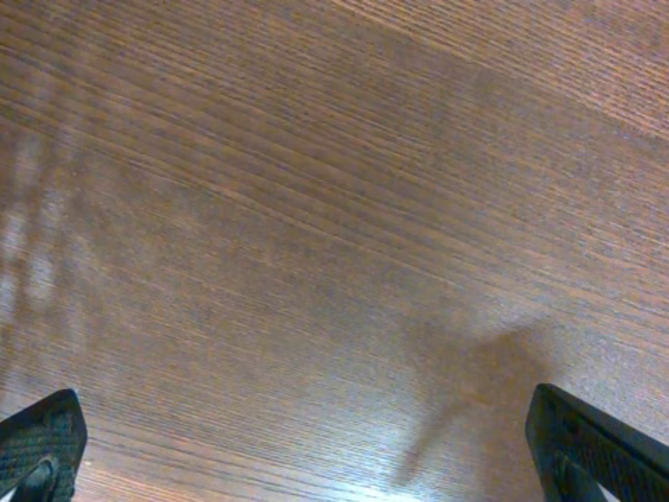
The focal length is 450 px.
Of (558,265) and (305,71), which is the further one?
(558,265)

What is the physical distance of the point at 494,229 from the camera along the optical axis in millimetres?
240

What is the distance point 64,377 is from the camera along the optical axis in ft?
0.800

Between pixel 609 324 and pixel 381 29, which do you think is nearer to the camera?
pixel 381 29

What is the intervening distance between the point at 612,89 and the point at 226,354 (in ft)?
0.784

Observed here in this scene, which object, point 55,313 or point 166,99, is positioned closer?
point 166,99

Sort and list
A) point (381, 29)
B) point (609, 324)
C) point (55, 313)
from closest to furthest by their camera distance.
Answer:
point (381, 29) → point (55, 313) → point (609, 324)

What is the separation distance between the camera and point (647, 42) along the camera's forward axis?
22.4 cm

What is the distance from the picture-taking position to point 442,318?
249mm

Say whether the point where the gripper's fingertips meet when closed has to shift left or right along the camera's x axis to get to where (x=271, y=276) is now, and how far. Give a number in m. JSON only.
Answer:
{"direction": "left", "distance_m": 0.027}

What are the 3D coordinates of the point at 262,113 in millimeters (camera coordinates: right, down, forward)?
(-35, -67, 219)

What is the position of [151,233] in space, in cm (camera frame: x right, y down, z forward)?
(-9.5, -0.9, 22.9)

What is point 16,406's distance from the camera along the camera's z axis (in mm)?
246

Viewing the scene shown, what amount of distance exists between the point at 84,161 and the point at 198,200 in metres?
0.060

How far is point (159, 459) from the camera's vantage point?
259mm

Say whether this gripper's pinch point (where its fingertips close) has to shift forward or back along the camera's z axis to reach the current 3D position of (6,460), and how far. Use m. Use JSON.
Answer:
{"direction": "back", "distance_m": 0.027}

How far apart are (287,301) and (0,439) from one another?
17.6cm

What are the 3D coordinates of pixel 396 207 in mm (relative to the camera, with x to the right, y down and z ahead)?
(31, -22, 234)

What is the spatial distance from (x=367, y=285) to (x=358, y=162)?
6.4 cm

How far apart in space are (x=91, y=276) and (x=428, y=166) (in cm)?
18.5

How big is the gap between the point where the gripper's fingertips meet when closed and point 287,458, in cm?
19.1

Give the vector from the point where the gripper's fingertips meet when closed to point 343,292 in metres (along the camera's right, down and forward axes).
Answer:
(0.011, -0.012, 0.147)

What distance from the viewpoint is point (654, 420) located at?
0.272 metres

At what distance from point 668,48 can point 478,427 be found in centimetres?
21.8

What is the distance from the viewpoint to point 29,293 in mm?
232

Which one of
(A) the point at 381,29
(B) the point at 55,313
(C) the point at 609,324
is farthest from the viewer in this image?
(C) the point at 609,324

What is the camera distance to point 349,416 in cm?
25.9
